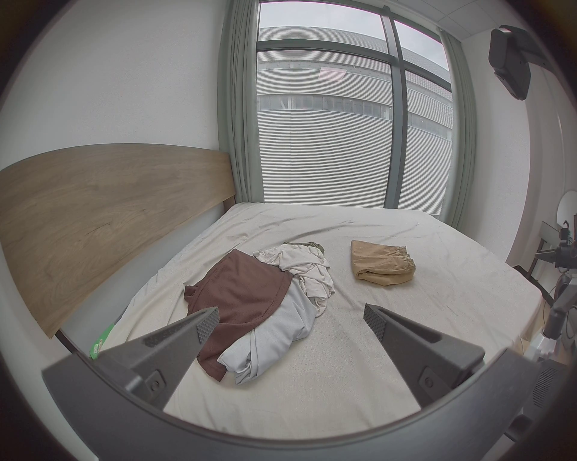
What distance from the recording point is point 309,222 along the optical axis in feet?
3.161

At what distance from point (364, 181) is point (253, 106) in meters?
1.241

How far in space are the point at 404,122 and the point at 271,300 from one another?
1.820m

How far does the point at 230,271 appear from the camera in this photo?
0.441 meters

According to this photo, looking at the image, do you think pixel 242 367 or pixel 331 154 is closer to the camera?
pixel 242 367

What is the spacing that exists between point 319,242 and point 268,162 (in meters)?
1.016

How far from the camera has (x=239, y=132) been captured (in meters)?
1.139

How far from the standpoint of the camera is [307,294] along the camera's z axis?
1.361 feet

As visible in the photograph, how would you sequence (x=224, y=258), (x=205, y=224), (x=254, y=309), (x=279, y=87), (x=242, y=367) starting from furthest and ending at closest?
(x=279, y=87) → (x=205, y=224) → (x=224, y=258) → (x=254, y=309) → (x=242, y=367)

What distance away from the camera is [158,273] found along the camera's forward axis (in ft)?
1.531

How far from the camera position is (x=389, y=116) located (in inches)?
46.28

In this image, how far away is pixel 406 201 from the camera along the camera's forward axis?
1393mm

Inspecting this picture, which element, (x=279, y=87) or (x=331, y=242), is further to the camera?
(x=279, y=87)

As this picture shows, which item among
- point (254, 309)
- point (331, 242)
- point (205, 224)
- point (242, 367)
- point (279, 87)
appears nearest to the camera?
point (242, 367)

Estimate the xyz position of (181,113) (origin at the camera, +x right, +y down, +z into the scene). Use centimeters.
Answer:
(-60.4, -66.5, 63.9)

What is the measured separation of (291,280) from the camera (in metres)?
0.463

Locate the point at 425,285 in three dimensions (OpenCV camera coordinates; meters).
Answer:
(0.506, 0.200, 0.432)

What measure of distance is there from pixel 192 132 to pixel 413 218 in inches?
70.21

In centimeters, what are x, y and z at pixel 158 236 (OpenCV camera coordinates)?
(-52.6, 2.5, 52.0)

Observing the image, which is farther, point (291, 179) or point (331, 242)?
point (291, 179)

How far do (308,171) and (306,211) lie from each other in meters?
0.464

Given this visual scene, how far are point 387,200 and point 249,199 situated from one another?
142.6cm

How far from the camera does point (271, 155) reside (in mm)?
1366
